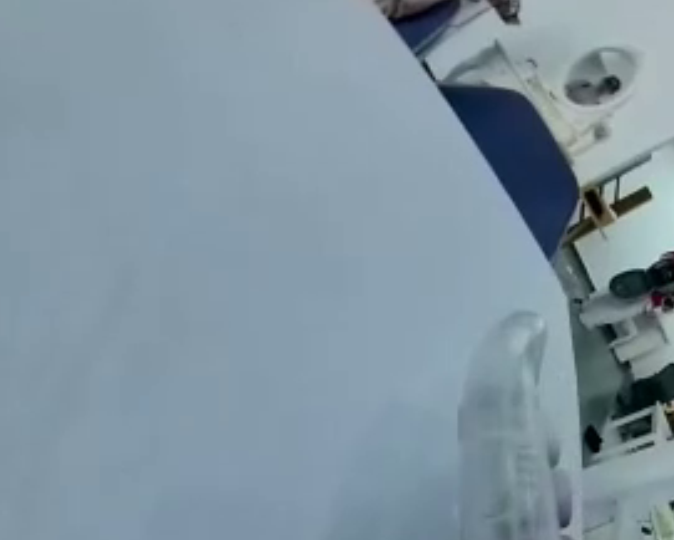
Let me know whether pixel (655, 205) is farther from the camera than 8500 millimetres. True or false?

False.

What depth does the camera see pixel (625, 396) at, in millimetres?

3259

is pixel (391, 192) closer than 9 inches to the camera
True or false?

False.

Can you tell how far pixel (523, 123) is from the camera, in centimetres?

69.6

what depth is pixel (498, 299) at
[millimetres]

334

